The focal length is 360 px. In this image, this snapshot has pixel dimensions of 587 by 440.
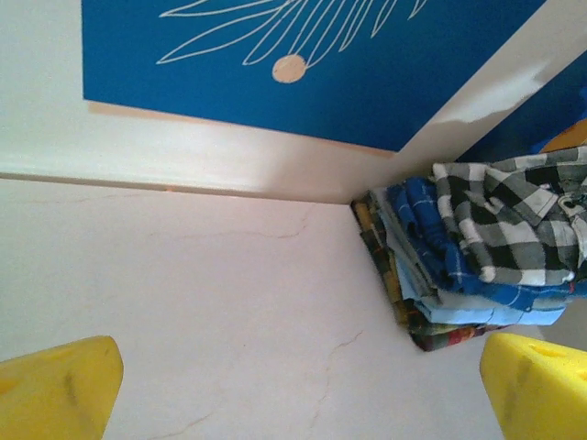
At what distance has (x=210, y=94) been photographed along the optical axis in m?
0.38

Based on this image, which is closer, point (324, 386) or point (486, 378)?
point (486, 378)

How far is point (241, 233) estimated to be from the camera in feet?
1.65

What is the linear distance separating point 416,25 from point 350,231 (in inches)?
12.62

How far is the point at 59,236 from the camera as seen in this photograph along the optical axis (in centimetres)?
39.7

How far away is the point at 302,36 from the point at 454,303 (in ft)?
1.23

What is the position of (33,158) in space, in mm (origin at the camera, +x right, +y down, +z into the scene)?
(-290, -68, 397)

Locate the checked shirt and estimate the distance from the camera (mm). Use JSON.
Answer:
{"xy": [514, 229], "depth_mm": 465}

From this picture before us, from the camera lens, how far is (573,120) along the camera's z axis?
571mm

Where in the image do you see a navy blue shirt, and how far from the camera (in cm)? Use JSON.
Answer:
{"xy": [425, 220], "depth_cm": 48.6}

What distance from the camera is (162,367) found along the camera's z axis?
0.37m

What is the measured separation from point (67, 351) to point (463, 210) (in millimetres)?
477

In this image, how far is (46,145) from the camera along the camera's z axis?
0.39m

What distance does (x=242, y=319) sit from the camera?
17.25 inches

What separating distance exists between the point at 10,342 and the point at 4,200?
0.16m

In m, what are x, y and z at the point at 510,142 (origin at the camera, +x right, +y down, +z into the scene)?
(0.357, -0.127, 0.589)

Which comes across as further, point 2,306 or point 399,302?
point 399,302

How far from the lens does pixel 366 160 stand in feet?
1.79
